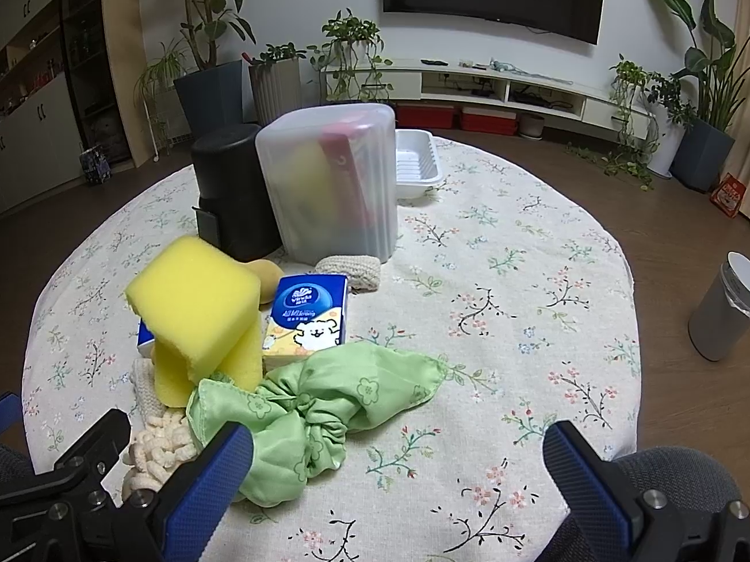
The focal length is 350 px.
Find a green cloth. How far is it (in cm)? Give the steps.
Position in the image: (301, 411)
Endpoints: (307, 358), (335, 468)
Size in the image = √((335 - 307)² + (468 - 358)²) = 114 px
True size ≈ 5.9 cm
Distance from the camera = focal length · true size / size in the image = 350 · 5.9 / 114 = 18.1 cm
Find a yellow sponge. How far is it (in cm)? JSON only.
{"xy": [195, 296], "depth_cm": 15.8}
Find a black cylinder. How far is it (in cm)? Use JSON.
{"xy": [234, 216], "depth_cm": 27.4}
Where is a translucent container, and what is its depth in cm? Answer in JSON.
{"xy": [326, 159], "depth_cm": 23.0}
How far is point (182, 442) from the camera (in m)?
0.152
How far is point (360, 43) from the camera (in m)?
1.418
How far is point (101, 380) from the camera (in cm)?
21.2
